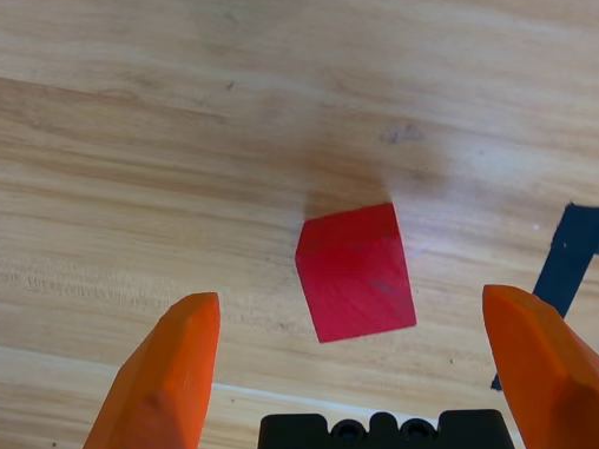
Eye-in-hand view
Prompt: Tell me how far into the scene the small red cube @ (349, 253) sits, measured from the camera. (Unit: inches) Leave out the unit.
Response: 6.6

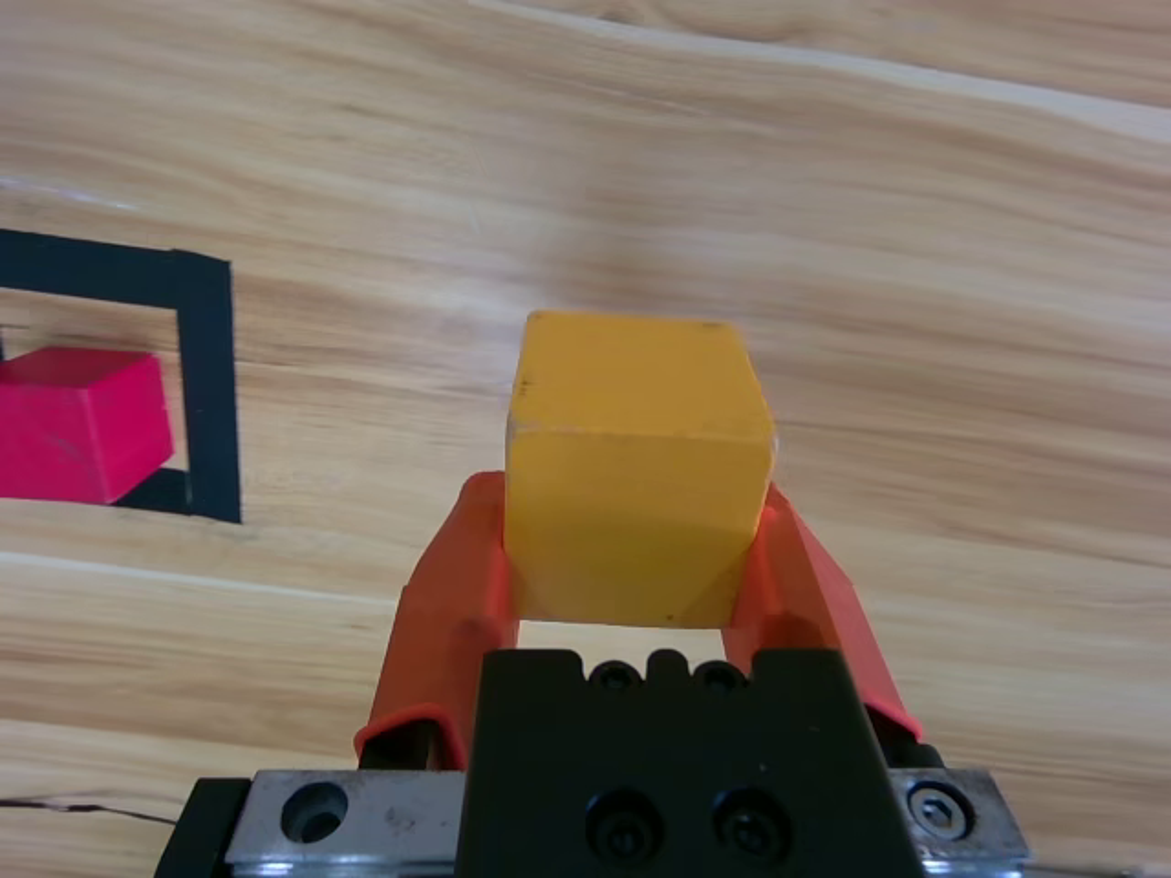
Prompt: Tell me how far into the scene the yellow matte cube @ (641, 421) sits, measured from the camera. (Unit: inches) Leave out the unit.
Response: 4.4

